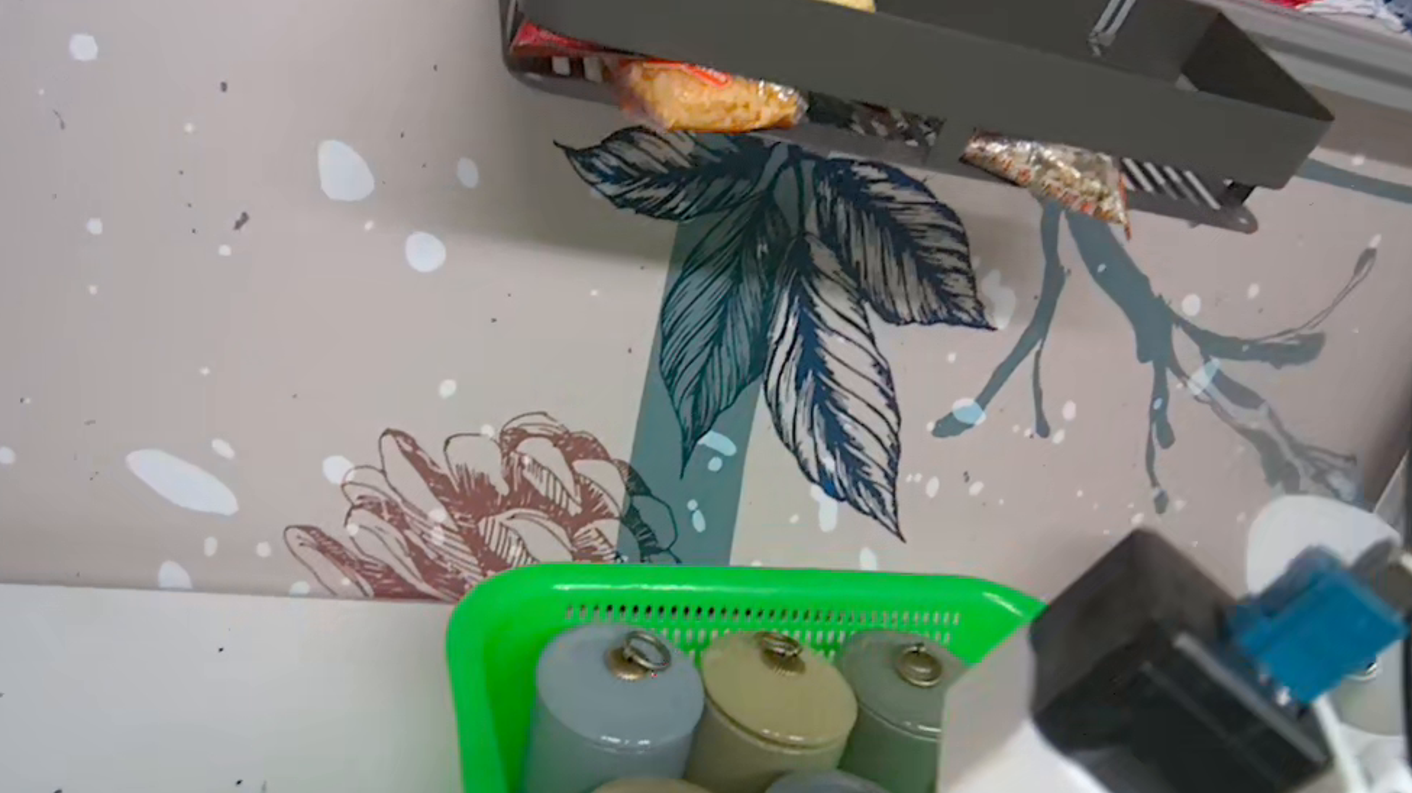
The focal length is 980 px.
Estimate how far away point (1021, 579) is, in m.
0.809
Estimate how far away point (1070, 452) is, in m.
0.772
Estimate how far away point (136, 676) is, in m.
0.519
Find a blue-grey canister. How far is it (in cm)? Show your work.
Position in the image: (616, 686)
Opposite edges: (528, 737), (688, 759)
Size in the image = √((688 − 528)² + (759 − 737)²) = 162 px
Actual size ≈ 7.2 cm
Distance from the camera = focal length × actual size / size in the image = 980 × 7.2 / 162 = 43.6 cm
